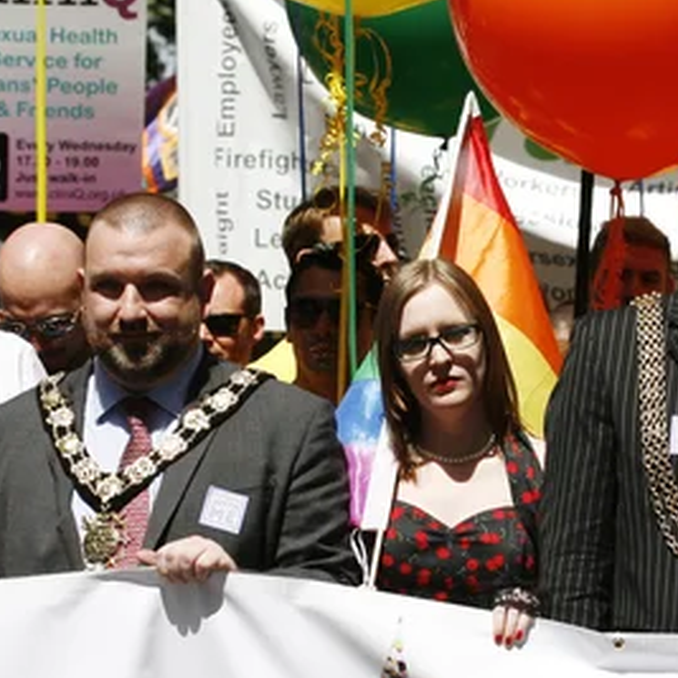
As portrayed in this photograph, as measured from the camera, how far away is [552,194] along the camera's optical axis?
1109cm

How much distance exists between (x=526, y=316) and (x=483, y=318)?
1796 mm

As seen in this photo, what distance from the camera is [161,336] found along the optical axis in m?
5.08

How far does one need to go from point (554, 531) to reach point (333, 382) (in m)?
2.15

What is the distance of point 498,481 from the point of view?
540 cm

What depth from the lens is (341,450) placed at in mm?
5158

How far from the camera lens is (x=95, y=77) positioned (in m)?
11.6

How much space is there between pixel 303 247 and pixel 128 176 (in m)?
4.35

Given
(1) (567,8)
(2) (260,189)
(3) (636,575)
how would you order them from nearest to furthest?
1. (3) (636,575)
2. (1) (567,8)
3. (2) (260,189)

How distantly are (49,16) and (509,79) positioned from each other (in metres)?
4.20

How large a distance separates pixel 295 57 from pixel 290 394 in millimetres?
6116

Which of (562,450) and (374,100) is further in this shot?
(374,100)

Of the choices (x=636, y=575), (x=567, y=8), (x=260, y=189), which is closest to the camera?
(x=636, y=575)

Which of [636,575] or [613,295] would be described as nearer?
[636,575]

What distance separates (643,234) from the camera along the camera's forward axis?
25.4 ft

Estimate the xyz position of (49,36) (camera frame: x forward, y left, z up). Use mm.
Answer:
(11536, 1131, 1180)

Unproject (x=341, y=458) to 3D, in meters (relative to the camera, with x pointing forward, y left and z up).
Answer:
(5.14, 0.00, -0.21)

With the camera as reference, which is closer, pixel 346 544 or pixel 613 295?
pixel 346 544

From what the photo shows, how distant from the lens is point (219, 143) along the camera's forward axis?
36.3 feet

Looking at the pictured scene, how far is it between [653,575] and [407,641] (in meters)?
0.43

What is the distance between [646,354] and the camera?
497 cm

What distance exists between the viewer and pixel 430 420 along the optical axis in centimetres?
545

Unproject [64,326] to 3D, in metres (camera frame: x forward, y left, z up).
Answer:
(7.31, 0.68, 0.03)
